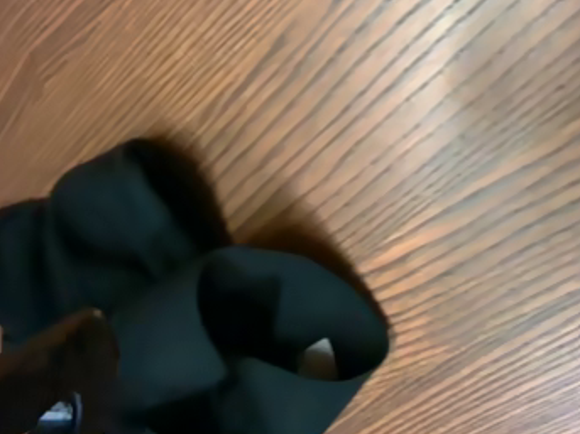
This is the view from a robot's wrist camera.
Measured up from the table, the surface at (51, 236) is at 0.024 m.
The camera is 0.262 m above the table.
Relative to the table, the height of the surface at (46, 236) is 0.022 m.
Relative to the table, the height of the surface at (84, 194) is 0.024 m.
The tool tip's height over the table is 0.184 m.
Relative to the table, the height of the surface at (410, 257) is 0.000 m.
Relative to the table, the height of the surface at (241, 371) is 0.042 m.
